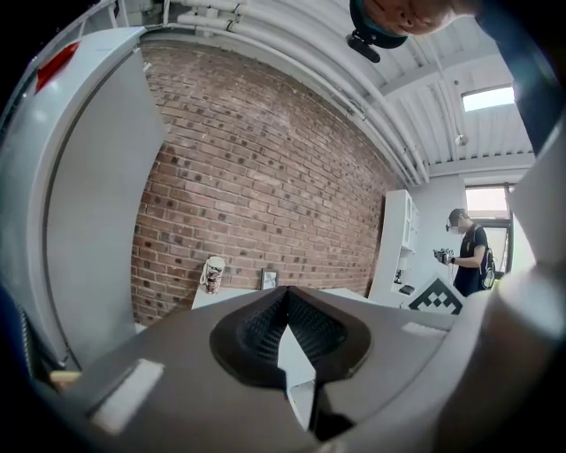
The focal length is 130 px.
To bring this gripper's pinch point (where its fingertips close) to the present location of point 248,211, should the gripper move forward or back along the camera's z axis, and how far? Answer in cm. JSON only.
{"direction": "forward", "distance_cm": 64.3}

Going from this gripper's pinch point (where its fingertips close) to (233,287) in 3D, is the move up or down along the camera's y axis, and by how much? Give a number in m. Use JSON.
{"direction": "down", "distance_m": 0.320}

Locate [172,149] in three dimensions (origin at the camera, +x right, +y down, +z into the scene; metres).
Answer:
(-0.597, -0.400, 0.543)

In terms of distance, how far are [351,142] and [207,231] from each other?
1505 mm

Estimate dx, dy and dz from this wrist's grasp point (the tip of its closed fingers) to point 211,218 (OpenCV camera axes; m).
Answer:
(-0.392, -0.085, 0.554)

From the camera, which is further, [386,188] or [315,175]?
[386,188]

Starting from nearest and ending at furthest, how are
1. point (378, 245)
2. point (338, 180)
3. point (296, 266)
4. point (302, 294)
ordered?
1. point (302, 294)
2. point (296, 266)
3. point (338, 180)
4. point (378, 245)

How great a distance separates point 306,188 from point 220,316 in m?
0.932

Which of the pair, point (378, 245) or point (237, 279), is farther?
point (378, 245)

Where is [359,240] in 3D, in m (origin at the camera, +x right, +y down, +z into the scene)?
(0.762, 0.164, 1.237)

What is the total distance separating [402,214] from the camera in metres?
1.183

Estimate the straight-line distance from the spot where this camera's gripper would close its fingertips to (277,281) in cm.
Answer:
77.0

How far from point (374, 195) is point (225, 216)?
1.553 m

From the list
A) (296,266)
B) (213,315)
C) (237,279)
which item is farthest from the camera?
(296,266)

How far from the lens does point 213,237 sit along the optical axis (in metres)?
0.671

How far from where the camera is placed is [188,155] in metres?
0.587

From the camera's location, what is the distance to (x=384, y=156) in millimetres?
1539

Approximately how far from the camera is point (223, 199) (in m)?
0.687

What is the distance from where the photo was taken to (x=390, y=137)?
1154 mm

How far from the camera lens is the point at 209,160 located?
2.092 ft

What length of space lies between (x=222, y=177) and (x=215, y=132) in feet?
0.931

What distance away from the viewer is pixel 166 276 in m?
0.555

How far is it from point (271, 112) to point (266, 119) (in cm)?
8.2

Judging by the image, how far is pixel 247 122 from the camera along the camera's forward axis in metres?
0.712

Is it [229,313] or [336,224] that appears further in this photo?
[336,224]

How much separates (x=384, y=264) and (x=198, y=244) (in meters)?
1.728

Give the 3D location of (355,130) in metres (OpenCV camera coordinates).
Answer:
(0.796, -1.045, 1.210)
